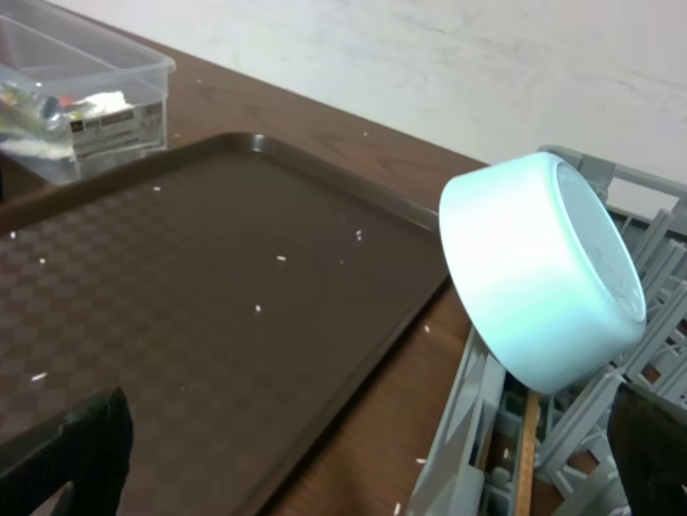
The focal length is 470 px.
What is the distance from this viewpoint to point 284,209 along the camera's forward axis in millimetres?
440

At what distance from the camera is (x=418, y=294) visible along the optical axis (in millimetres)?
371

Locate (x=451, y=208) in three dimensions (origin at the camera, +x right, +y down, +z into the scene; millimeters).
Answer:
(49, -22, 207)

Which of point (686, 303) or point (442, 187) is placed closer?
point (686, 303)

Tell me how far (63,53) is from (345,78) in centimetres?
33.6

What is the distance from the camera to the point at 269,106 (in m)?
0.64

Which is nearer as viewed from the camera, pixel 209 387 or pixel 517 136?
pixel 209 387

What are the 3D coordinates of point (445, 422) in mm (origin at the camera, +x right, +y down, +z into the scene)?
(53, 84, 235)

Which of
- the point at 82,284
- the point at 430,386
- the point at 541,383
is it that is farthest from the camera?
the point at 82,284

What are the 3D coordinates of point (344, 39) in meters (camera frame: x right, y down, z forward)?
(0.002, -0.294, 0.624)

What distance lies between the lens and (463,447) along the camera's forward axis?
0.16 metres

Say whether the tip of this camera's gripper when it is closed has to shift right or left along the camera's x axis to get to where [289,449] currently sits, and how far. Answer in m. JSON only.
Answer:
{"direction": "left", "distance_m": 0.035}

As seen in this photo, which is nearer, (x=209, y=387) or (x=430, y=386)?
(x=209, y=387)

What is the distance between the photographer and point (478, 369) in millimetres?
205

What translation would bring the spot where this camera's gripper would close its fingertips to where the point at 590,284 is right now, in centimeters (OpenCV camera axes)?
(8.8, -2.4, 7.6)

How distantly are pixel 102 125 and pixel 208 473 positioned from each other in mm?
308

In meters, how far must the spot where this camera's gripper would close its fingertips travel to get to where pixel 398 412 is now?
0.20

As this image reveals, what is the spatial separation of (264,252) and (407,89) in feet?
1.15

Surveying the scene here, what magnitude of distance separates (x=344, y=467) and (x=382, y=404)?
0.158 ft

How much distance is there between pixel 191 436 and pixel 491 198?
0.646ft

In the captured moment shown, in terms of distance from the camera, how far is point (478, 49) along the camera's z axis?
543mm

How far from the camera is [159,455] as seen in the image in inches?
9.59

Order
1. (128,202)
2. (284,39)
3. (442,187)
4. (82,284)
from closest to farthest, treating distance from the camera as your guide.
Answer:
(82,284)
(128,202)
(442,187)
(284,39)

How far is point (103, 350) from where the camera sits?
0.950ft

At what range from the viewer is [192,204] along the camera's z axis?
425mm

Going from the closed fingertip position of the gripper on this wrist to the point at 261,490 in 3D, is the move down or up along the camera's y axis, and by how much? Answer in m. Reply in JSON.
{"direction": "down", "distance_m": 0.082}

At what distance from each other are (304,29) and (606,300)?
60.2cm
